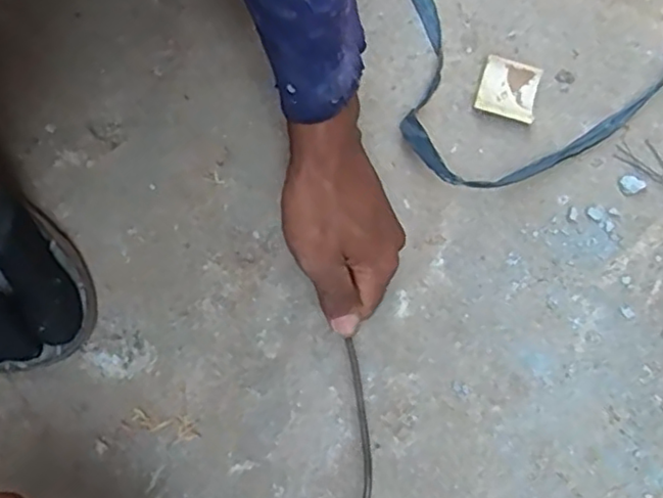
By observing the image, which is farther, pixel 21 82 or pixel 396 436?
pixel 21 82

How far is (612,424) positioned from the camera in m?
0.461

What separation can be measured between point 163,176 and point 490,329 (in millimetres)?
272

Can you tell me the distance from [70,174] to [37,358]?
0.468ft

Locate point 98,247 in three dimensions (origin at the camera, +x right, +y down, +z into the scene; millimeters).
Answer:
(-175, -1, 503)

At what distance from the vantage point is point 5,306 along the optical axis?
0.462 metres

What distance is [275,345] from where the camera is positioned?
480mm

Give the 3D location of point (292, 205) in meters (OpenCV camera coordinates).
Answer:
(-0.023, -0.026, 0.402)

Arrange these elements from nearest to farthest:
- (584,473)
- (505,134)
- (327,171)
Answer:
(327,171), (584,473), (505,134)

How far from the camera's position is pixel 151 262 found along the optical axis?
1.635 ft

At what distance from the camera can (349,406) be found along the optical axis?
47.0cm

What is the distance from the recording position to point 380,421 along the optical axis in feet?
1.529

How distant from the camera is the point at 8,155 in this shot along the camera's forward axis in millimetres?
518

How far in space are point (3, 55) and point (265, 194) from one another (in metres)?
0.247

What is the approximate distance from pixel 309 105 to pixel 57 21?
11.65 inches

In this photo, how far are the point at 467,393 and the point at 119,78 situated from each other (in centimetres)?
36.6

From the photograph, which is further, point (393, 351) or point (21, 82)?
point (21, 82)

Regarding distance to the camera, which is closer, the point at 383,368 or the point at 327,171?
the point at 327,171

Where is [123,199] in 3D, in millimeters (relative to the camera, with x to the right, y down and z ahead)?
(-158, -37, 510)

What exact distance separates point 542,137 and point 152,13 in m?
0.331

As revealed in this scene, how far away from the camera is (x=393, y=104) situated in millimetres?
527

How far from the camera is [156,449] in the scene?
464 millimetres

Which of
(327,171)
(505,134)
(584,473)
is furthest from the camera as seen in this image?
(505,134)
